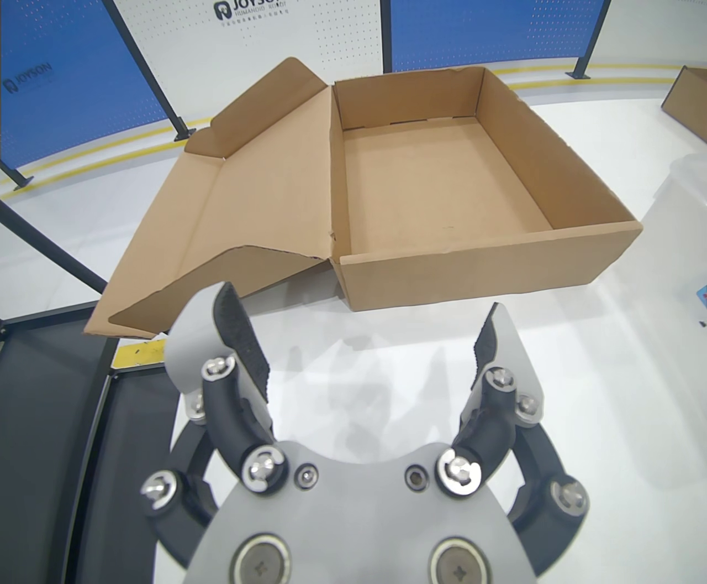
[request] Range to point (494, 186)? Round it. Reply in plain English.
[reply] The image puts point (494, 186) at a depth of 29 cm.
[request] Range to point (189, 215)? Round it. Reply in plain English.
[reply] The image puts point (189, 215) at a depth of 35 cm.
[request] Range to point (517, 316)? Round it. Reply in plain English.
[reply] The image puts point (517, 316) at a depth of 21 cm.
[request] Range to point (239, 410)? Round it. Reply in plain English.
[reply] The image puts point (239, 410) at a depth of 8 cm.
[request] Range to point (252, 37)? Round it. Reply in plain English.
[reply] The image puts point (252, 37) at a depth of 130 cm.
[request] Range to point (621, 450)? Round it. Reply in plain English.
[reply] The image puts point (621, 450) at a depth of 15 cm.
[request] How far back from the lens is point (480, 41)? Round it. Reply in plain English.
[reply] The range from the camera to point (480, 41) is 151 cm.
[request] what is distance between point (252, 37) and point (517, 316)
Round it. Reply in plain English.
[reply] Between point (252, 37) and point (517, 316), the distance is 187 cm.
